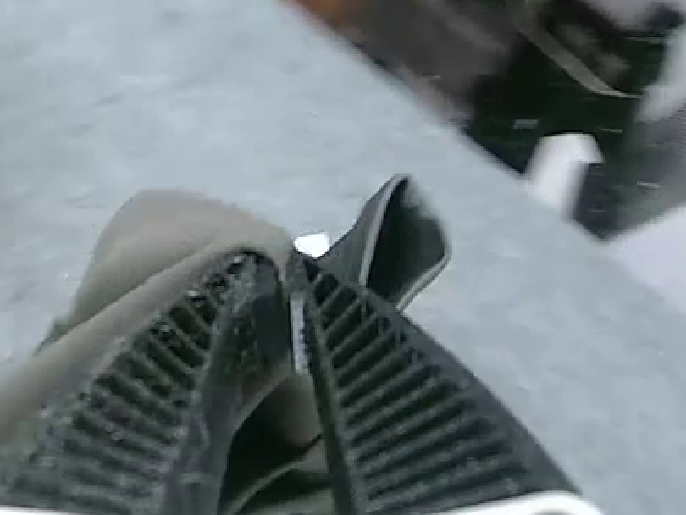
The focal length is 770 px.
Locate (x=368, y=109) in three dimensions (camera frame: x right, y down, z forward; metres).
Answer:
(0.018, -0.102, 0.526)

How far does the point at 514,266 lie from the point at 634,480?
0.147 m

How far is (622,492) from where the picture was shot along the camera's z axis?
492 mm

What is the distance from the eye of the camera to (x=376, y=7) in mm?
1653

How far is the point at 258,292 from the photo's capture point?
12.9 centimetres

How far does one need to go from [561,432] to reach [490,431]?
418 mm

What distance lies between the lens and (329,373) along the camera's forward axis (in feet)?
0.362

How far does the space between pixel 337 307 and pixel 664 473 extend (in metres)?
0.454

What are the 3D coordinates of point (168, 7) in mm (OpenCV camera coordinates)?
(-116, -165, 493)

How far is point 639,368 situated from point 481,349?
0.123 meters

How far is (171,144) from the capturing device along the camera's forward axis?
0.456m

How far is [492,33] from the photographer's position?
5.778 feet

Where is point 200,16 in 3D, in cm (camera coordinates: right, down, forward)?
(-9.5, -16.2, 50.1)

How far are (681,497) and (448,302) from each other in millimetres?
191

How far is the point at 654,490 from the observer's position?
50.3cm

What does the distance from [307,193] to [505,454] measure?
39.4 centimetres

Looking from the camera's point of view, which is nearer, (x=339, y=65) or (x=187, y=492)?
(x=187, y=492)

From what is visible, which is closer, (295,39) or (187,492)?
(187,492)

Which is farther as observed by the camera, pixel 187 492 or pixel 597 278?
pixel 597 278

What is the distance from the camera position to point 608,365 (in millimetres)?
524

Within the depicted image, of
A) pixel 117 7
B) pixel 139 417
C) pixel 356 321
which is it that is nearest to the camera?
pixel 139 417

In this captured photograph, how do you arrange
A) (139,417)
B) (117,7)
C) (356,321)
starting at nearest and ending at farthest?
(139,417), (356,321), (117,7)

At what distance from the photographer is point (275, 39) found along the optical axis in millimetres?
518
